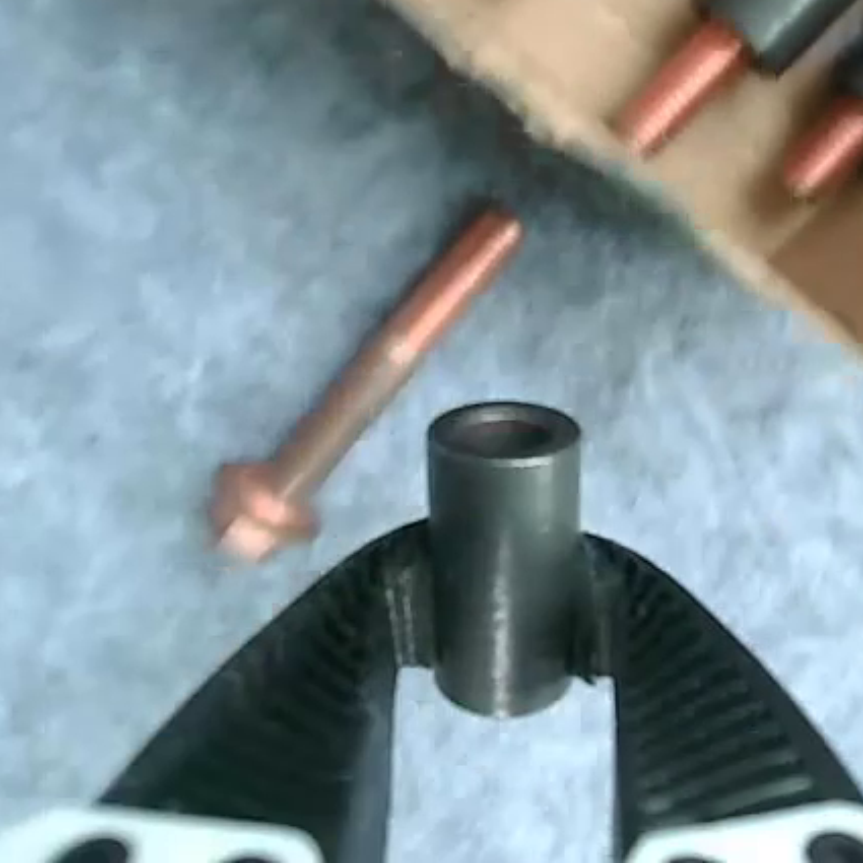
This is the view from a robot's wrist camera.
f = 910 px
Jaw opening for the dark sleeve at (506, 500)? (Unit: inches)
0.7 in.
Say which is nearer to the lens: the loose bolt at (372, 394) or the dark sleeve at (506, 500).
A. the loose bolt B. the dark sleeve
B. the dark sleeve
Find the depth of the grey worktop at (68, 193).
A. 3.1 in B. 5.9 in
B. 5.9 in
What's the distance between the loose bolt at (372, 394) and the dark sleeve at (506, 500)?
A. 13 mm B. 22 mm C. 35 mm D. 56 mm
D. 56 mm
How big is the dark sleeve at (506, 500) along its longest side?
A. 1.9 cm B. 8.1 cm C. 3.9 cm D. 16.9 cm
C. 3.9 cm
